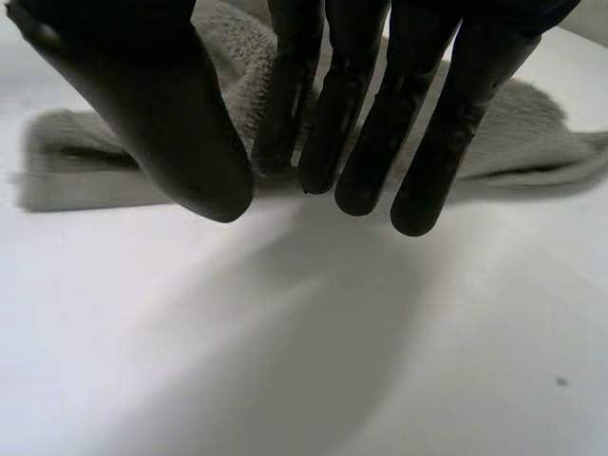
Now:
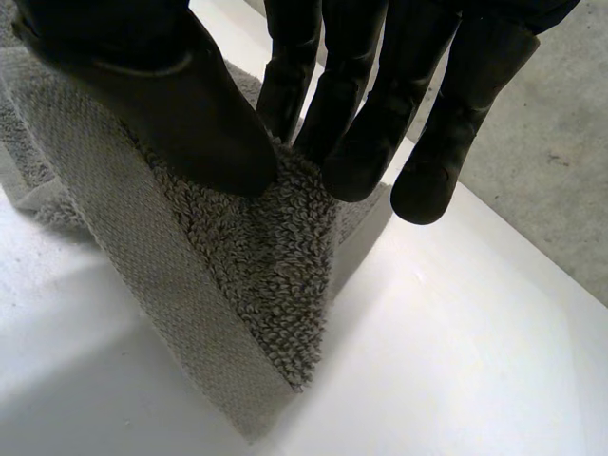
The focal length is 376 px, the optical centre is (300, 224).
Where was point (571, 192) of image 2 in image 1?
out of view
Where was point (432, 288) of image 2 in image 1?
out of view
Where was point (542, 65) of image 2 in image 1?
out of view
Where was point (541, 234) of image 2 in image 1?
out of view
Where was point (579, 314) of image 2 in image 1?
out of view
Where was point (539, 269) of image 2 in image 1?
out of view
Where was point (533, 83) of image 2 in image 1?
out of view
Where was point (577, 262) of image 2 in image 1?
out of view
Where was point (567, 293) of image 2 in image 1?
out of view
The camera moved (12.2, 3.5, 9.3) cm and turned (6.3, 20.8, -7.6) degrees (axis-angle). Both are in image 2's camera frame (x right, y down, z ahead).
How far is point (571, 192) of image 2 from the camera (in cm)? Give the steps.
Match in image 1: out of view, so can't triangulate
Depth by eye ≈ 51.8 cm
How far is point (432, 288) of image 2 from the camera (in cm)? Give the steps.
Match in image 1: out of view, so can't triangulate
Depth by eye ≈ 27.7 cm
